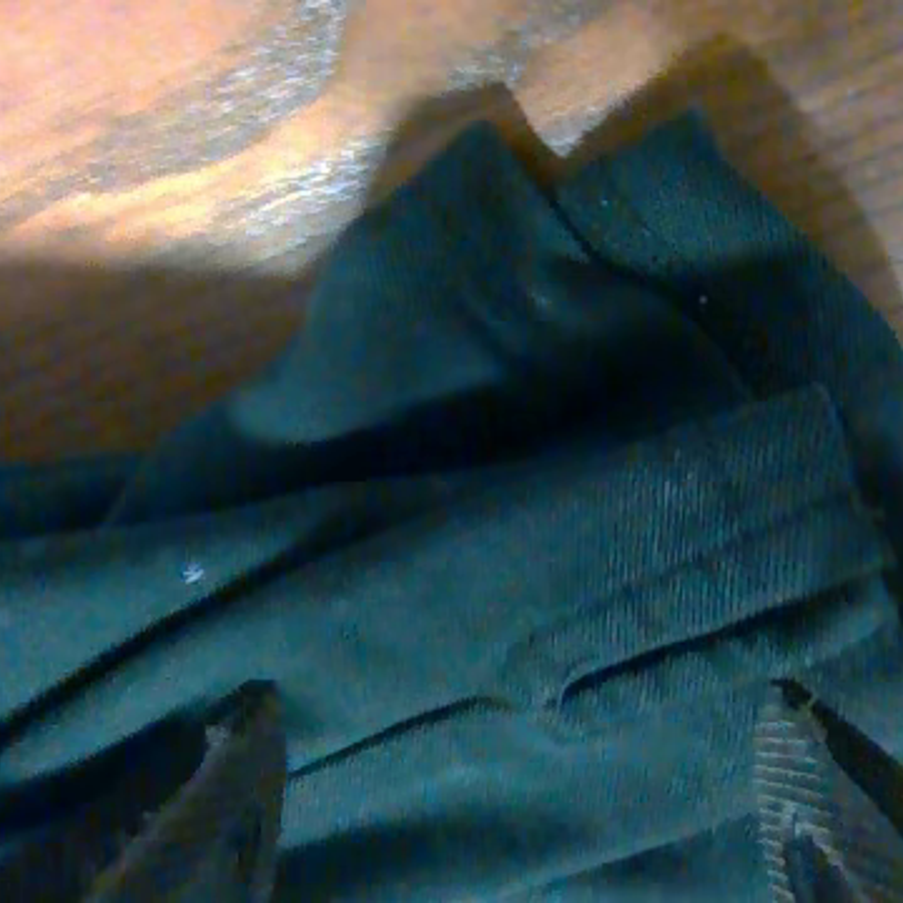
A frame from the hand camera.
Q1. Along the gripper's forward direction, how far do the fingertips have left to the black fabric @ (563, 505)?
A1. 2.3 cm.

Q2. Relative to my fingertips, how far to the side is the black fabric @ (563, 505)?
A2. Right: 0.6 cm.

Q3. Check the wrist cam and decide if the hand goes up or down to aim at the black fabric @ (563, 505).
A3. Up.

